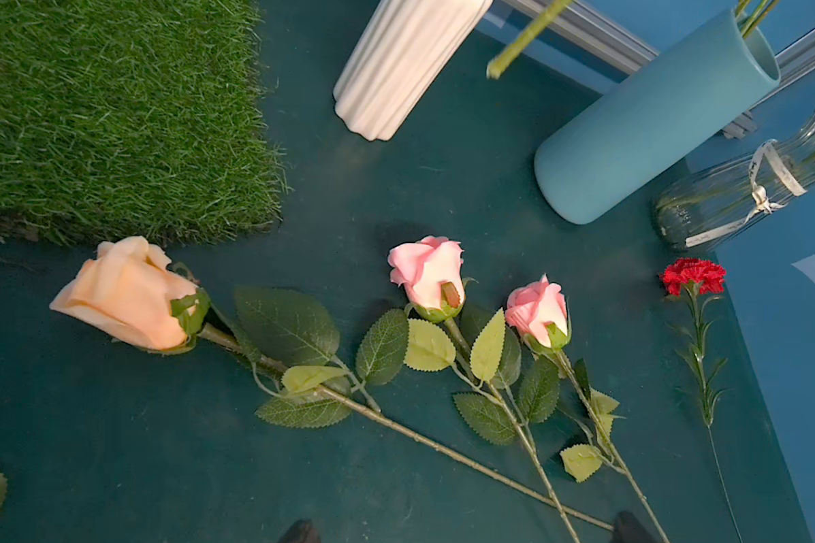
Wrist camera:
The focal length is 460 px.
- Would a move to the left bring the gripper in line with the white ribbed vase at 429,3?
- Yes.
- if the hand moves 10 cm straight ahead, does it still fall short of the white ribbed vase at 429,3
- Yes.
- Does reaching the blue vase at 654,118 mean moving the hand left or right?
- My answer: right.
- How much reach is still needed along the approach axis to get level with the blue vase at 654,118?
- 33.4 cm along the approach axis.
